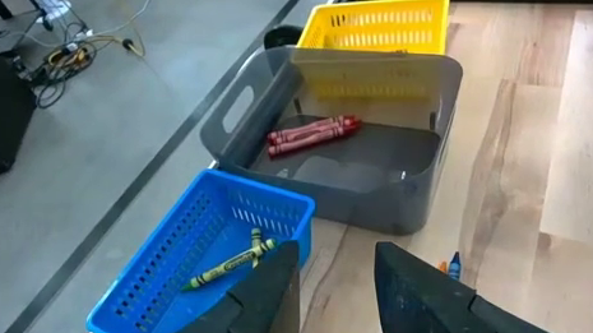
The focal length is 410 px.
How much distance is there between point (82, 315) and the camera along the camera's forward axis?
1344mm

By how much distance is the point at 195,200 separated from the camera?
35.0 centimetres

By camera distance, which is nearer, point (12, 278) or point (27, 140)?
point (12, 278)

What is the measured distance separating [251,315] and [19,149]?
2467 millimetres

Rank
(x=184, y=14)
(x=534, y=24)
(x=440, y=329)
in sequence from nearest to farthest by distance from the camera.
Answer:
(x=440, y=329) → (x=534, y=24) → (x=184, y=14)

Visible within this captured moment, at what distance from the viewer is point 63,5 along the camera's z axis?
9.842 feet

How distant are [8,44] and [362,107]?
314.2cm

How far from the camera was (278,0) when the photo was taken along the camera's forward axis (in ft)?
8.15

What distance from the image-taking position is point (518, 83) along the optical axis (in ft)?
1.36

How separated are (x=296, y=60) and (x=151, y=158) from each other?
4.954 ft

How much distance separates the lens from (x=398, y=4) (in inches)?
18.62

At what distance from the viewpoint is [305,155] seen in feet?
1.37

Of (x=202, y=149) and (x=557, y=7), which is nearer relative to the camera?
(x=557, y=7)

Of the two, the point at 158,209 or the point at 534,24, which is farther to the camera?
the point at 158,209

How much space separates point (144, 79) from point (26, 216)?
90.8 centimetres

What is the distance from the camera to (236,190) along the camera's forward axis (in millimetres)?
348

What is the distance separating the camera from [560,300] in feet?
0.89

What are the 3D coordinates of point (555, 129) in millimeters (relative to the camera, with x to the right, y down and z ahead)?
(231, -33, 367)

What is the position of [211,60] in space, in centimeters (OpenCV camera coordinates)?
(-45.2, -55.7, 221.6)

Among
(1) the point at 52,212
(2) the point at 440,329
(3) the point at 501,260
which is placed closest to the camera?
(2) the point at 440,329

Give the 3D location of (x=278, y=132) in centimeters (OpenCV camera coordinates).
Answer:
(-1.9, -3.6, 43.8)

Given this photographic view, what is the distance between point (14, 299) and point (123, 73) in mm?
1348

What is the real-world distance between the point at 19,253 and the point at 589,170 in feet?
6.16
